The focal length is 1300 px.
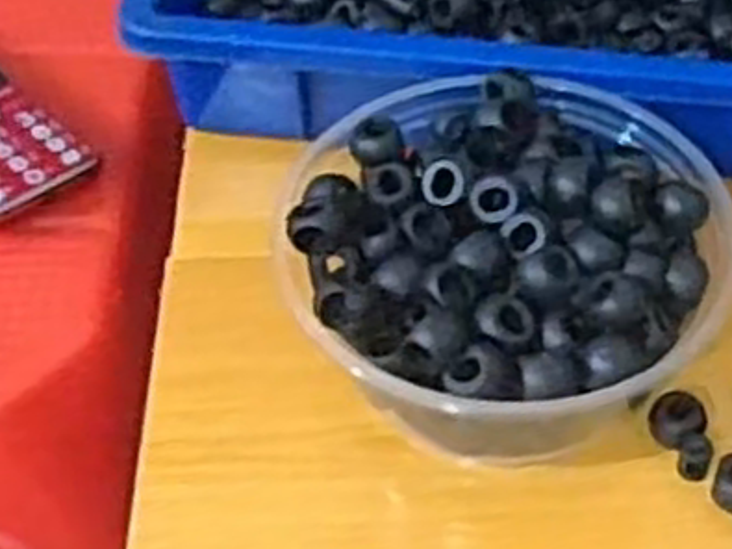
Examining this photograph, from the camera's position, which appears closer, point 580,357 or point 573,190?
point 580,357

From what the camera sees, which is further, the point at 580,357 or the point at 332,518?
the point at 332,518

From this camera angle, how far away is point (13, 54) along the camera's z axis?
583mm

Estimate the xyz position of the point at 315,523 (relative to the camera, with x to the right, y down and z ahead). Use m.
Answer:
(-0.013, 0.071, 0.383)

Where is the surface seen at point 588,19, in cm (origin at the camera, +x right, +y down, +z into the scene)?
(8.7, -10.0, 50.1)

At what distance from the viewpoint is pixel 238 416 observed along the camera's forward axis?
411mm

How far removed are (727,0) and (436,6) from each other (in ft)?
0.468

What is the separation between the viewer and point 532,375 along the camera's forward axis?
34.4 centimetres

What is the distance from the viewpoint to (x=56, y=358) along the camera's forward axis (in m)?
0.482

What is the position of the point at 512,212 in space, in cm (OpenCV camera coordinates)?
(4.3, -1.8, 37.9)

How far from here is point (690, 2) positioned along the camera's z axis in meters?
0.518

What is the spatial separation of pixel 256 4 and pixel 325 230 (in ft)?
0.524

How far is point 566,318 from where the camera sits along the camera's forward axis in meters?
0.360

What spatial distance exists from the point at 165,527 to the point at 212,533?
14 millimetres

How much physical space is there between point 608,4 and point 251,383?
21.5 centimetres

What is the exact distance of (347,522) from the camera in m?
0.385

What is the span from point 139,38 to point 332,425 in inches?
5.98

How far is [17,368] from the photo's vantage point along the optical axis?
1.578 feet

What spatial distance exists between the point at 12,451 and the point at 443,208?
0.189m

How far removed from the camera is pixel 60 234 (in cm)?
51.6
